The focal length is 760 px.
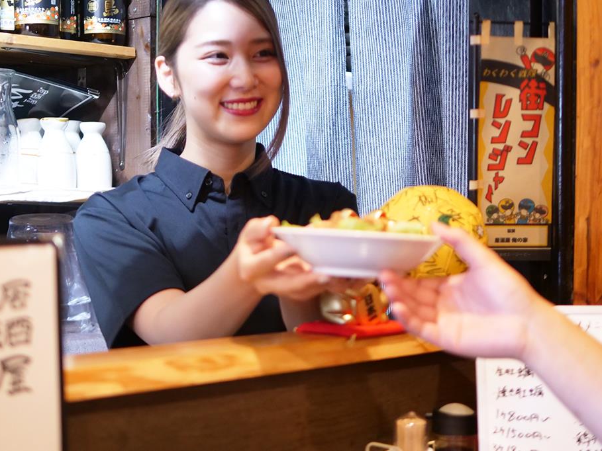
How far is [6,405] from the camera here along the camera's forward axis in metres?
0.75

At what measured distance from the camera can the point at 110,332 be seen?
1.55 metres

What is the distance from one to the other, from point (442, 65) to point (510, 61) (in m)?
0.61

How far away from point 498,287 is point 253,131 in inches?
35.8

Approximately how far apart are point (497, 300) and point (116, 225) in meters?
0.96

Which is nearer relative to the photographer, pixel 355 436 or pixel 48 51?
pixel 355 436

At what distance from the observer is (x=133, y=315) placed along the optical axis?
4.99 feet

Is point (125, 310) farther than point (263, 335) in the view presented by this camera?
Yes

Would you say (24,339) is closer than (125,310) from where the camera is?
Yes

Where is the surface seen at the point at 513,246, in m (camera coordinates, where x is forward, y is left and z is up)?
(1.83, -0.51, -0.05)

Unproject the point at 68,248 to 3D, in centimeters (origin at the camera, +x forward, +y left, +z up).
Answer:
(261, 79, -8)

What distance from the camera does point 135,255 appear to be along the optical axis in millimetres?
1575

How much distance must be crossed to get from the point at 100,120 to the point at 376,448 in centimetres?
191

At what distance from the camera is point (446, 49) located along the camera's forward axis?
2.41 metres

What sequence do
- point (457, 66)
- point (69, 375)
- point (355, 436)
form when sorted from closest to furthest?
1. point (69, 375)
2. point (355, 436)
3. point (457, 66)

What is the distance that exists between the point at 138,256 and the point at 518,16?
112 centimetres

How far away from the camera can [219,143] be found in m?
1.77

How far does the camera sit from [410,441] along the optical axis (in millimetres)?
1220

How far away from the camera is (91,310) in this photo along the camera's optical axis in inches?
101

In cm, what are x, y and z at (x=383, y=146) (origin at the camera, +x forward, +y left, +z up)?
(252, -27, 26)

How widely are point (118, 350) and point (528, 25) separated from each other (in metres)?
1.31

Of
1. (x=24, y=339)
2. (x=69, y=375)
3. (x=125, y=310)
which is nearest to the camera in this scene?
(x=24, y=339)

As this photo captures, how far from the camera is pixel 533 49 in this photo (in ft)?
5.98
